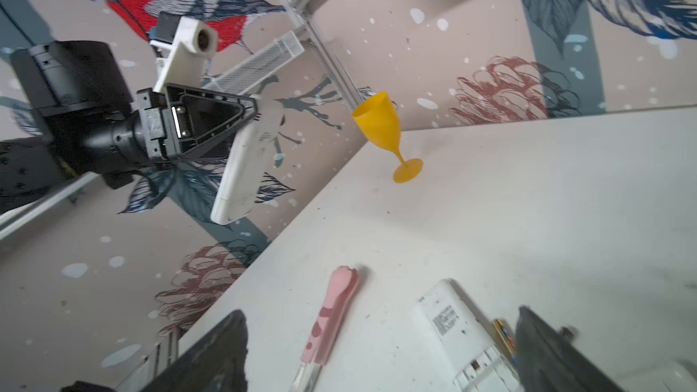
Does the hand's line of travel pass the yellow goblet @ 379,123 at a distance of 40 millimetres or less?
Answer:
Nope
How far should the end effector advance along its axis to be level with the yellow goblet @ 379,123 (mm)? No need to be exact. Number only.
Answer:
427
